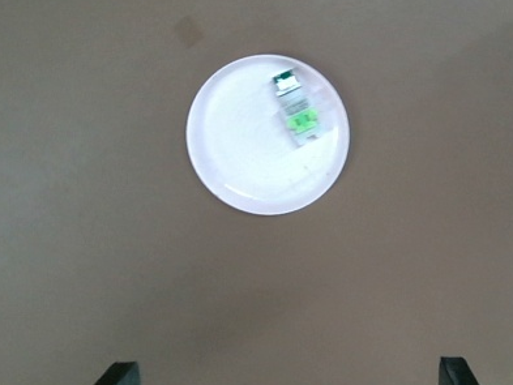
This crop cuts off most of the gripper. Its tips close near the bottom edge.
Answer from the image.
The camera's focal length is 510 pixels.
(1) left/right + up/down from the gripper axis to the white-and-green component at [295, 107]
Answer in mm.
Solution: left: 23 mm, then up: 106 mm
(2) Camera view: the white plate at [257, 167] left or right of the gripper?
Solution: left
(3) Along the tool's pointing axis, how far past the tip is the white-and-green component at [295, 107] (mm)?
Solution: approx. 410 mm
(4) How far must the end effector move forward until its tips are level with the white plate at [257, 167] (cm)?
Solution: approx. 44.3 cm
